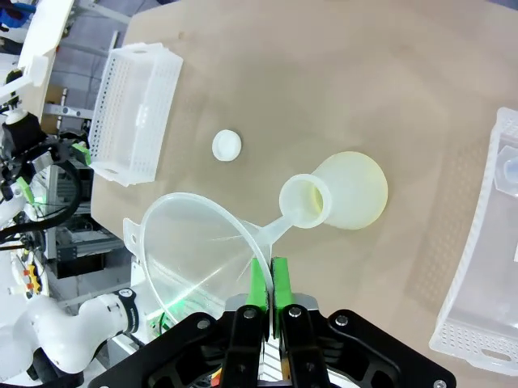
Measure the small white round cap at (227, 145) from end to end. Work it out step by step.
True size ≈ 5.4 cm
Edges: (227, 129), (227, 161)
Size in the image = 161 - 129 = 32 px
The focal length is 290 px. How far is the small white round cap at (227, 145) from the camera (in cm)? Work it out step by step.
Depth = focal length * true size / size in the image = 290 * 5.4 / 32 = 48.9 cm
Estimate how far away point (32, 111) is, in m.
1.119
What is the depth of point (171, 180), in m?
0.568
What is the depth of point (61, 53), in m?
2.939
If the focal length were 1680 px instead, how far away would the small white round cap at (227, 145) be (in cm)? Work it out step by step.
Depth = focal length * true size / size in the image = 1680 * 5.4 / 32 = 283.5 cm
